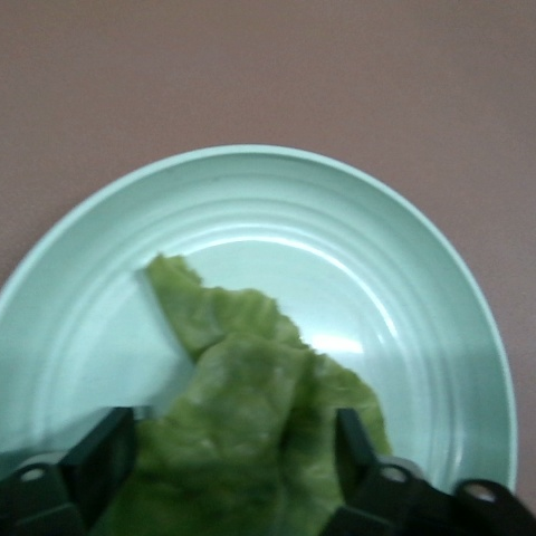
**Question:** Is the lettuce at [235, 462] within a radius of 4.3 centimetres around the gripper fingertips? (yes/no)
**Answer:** Yes.

